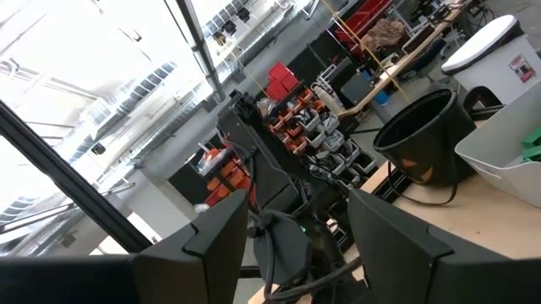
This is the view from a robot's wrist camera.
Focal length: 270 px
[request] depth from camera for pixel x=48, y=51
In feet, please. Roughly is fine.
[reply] 8
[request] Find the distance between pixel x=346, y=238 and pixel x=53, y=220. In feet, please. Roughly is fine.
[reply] 15
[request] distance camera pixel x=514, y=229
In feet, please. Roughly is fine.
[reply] 1
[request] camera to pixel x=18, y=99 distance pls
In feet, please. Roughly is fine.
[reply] 9
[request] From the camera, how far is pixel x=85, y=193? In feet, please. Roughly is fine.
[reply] 2
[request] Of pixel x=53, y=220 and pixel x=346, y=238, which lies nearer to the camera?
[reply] pixel x=346, y=238
